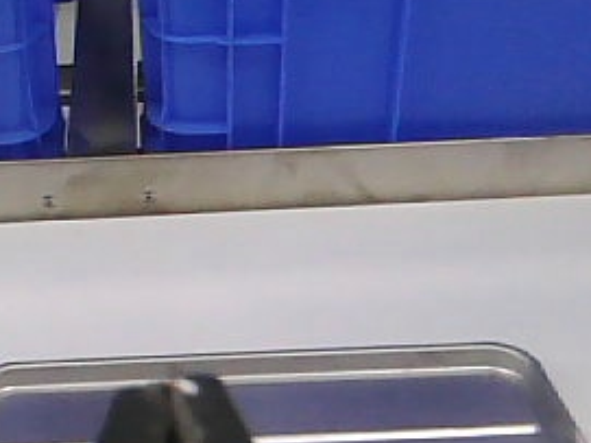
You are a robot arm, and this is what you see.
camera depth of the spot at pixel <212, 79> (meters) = 0.58
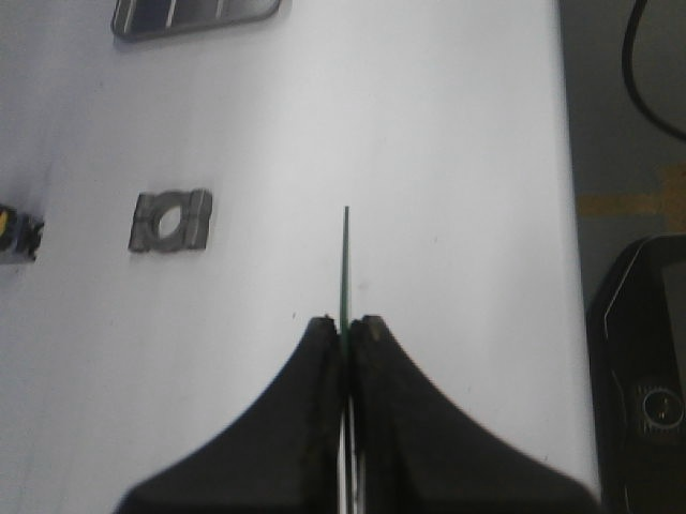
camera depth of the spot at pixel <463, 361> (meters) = 0.27
